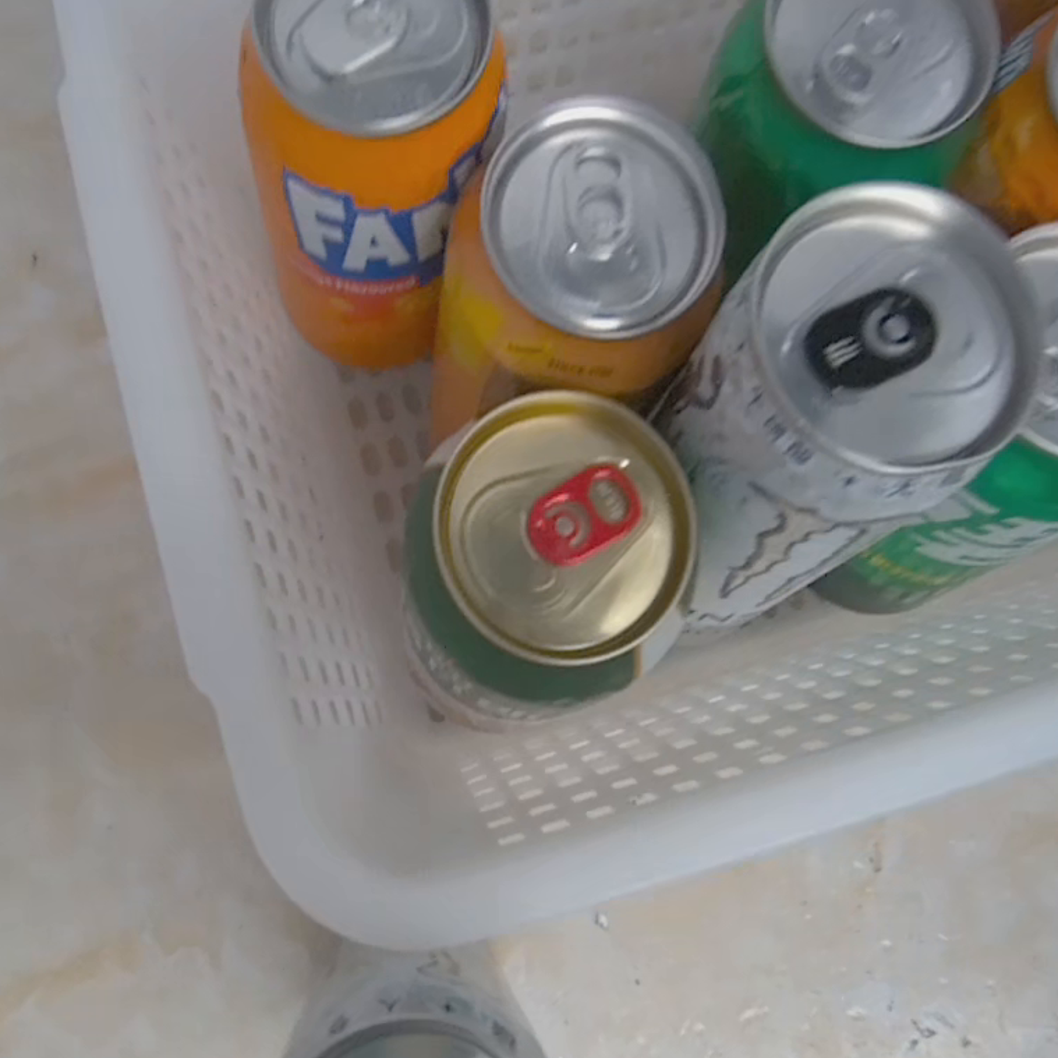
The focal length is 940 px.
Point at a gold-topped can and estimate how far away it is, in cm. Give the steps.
Location: (548, 523)
Edge pixels: (406, 559), (693, 559)
Apparent size = 693 - 406 = 287 px
Real size ≈ 5.8 cm
Depth = focal length × real size / apparent size = 940 × 5.8 / 287 = 19.0 cm
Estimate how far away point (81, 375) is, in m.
0.31
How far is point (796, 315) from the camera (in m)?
0.17
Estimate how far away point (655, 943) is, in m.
0.29
